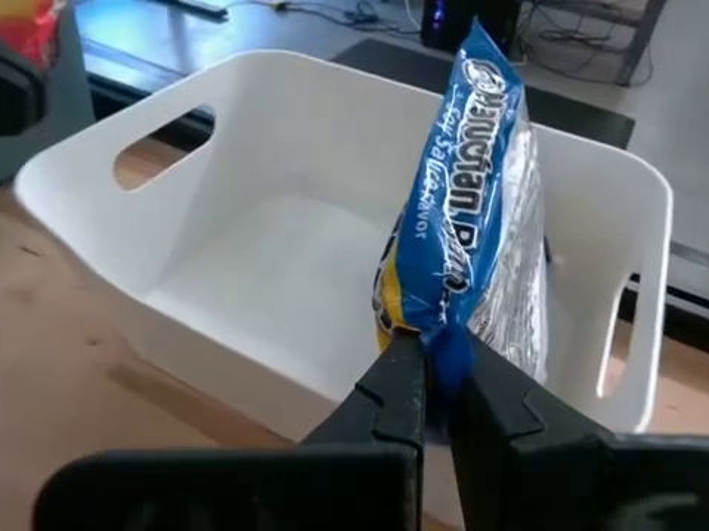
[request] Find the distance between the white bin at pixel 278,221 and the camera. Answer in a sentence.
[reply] It's roughly 26.4 centimeters from the lens.
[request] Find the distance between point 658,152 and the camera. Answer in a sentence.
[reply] It's roughly 196.4 centimeters from the lens.
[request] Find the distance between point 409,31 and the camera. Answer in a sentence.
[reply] It's roughly 273.8 centimeters from the lens.
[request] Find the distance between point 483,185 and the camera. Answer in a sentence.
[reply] It's roughly 12.1 centimeters from the lens.
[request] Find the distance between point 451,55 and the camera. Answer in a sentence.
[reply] It's roughly 256.0 centimeters from the lens.
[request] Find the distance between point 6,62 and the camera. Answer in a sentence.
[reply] It's roughly 10.8 centimeters from the lens.
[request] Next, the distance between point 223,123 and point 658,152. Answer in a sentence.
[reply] It's about 224.6 centimeters.
